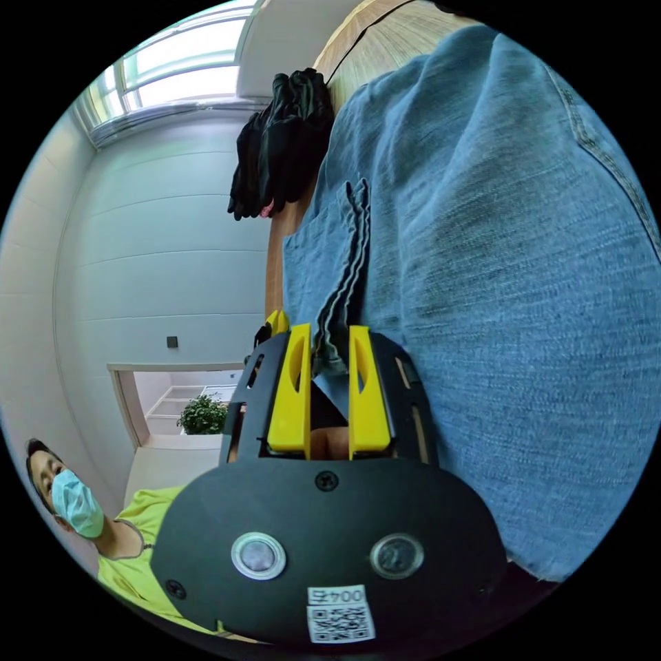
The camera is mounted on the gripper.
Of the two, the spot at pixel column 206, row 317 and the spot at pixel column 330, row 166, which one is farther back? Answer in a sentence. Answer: In this photo, of the spot at pixel column 206, row 317 and the spot at pixel column 330, row 166, the more distant one is the spot at pixel column 206, row 317.
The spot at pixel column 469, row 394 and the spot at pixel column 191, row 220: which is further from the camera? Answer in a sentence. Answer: Looking at the spot at pixel column 469, row 394 and the spot at pixel column 191, row 220, the one further back is the spot at pixel column 191, row 220.
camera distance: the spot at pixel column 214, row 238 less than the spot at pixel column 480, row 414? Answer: No.
